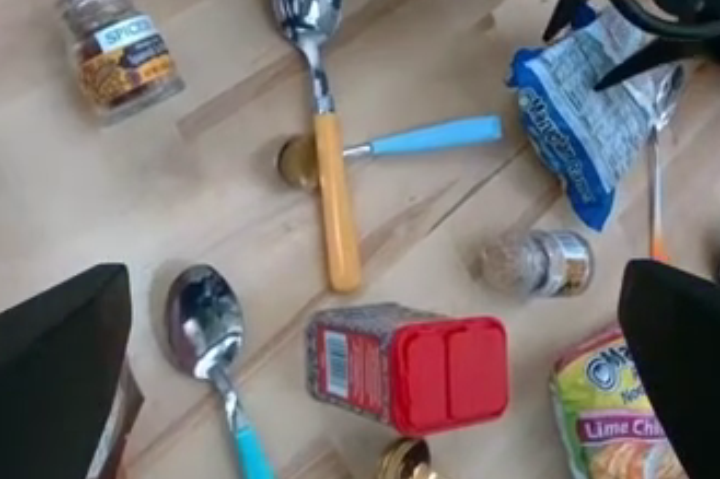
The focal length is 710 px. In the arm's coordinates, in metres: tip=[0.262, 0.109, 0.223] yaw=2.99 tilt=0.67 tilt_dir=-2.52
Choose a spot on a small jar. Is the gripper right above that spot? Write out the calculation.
Small jar: at (121, 60)
Spot straight below the gripper: (74, 256)
Gap right in the image ≈ 0.009 m
Gap up in the image ≈ 0.080 m
Image right, in the arm's axes = (cos(yaw), sin(yaw)) = (cos(2.99), sin(2.99)) = (-0.989, 0.151)
Image up, in the arm's axes = (-sin(yaw), cos(yaw)) = (-0.151, -0.989)
Move = gap right × image right + gap up × image up = 0.009 × (-0.989, 0.151) + 0.080 × (-0.151, -0.989) = (-0.021, -0.078) m
Goal = tip + move = (0.262, 0.109) + (-0.021, -0.078) = (0.241, 0.031) m
Length of the move = √((-0.021)² + (-0.078)²) = 0.081 m
Lined up (within 0.02 m)? 0.081 ≥ 0.02, so no
